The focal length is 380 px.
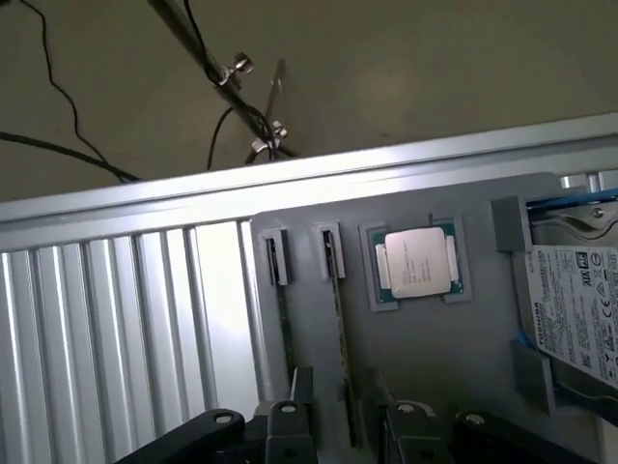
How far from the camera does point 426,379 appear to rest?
0.25 m

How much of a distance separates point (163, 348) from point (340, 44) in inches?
43.48

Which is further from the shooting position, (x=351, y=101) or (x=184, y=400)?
(x=351, y=101)

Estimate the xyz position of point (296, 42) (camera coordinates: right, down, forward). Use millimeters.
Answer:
(-34, -592, 1150)

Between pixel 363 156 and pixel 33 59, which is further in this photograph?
pixel 33 59

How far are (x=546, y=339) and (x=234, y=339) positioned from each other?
19.7 cm

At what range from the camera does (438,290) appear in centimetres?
23.6

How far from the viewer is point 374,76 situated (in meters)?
1.13

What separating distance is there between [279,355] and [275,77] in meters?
1.02

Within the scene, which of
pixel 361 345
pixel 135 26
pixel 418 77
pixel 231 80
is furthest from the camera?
pixel 135 26

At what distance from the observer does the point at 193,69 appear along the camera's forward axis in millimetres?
1177

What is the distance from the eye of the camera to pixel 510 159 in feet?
0.84

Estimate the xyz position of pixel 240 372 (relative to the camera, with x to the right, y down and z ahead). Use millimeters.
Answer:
(-48, 97, 271)

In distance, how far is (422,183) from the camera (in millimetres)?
258

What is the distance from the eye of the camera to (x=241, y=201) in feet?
0.89

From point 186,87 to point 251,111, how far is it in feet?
2.31

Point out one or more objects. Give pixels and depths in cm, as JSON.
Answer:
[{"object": "processor chip", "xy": [419, 263], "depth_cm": 23.7}, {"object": "floor", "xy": [435, 68], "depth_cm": 111.5}, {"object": "ram", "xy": [338, 308], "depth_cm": 24.9}, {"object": "grey tray", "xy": [425, 348], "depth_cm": 24.9}, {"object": "hard drive", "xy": [579, 308], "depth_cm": 17.7}]

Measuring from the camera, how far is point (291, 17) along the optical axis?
3.793 ft
